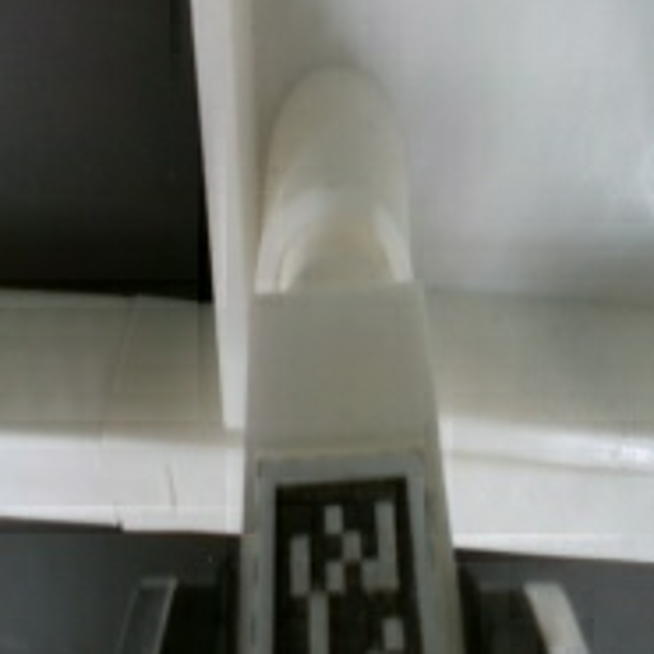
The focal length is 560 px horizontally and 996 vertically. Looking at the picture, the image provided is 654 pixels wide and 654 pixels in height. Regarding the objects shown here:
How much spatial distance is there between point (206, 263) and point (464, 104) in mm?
71

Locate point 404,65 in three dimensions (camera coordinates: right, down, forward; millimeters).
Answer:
(17, -33, 125)

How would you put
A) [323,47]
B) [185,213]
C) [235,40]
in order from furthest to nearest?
[185,213] > [323,47] > [235,40]

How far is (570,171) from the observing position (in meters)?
0.134

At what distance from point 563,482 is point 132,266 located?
11.7cm

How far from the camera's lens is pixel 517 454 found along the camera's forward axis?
136 mm

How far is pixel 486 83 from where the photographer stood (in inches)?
4.96

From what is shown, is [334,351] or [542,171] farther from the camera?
[542,171]

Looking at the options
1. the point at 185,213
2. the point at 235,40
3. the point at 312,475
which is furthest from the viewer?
the point at 185,213

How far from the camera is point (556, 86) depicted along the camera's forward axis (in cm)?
12.6

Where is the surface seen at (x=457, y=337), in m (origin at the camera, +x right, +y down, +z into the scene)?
(0.034, 0.002, 0.144)

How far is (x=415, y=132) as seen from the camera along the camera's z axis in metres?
0.132

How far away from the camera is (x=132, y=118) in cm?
13.5

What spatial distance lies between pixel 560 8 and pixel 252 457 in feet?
0.285

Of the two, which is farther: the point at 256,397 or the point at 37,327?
the point at 37,327

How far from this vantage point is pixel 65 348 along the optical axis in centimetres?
15.0

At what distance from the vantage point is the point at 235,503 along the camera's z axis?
14.6 cm

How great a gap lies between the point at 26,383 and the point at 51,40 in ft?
0.166

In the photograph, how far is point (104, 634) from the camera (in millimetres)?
235

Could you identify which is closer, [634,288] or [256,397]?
[256,397]

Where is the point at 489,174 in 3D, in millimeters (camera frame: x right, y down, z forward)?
(39, -21, 136)

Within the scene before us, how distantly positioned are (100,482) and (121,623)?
0.335 ft

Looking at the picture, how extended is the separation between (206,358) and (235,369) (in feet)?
0.081
